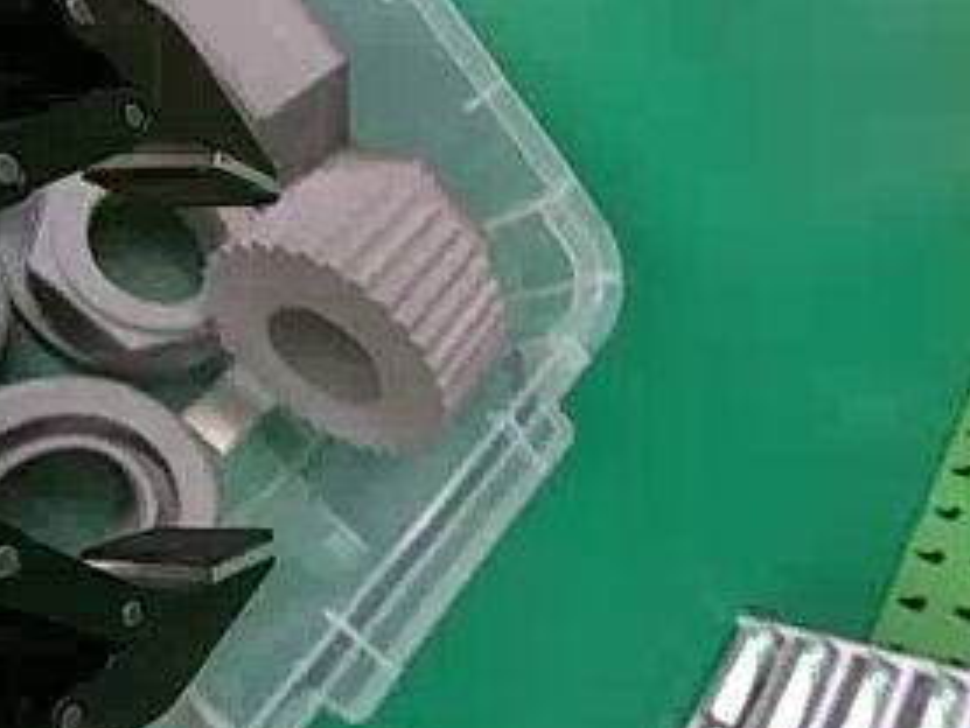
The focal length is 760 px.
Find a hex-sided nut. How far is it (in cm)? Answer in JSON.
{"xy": [148, 330], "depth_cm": 29.2}
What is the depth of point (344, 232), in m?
0.257
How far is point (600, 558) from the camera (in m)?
0.489
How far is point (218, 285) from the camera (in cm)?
27.8
